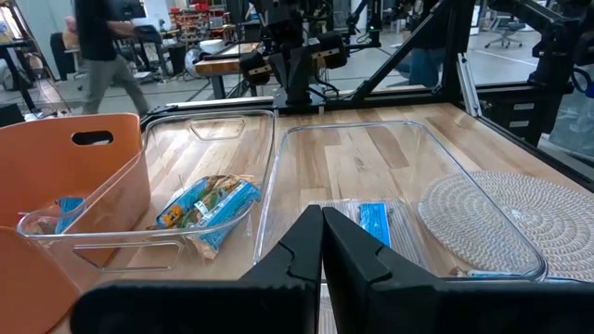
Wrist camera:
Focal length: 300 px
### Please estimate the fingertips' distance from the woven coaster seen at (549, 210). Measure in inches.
14.5 inches from the fingertips.

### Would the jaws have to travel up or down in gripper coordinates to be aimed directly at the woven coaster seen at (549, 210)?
Move the gripper down.

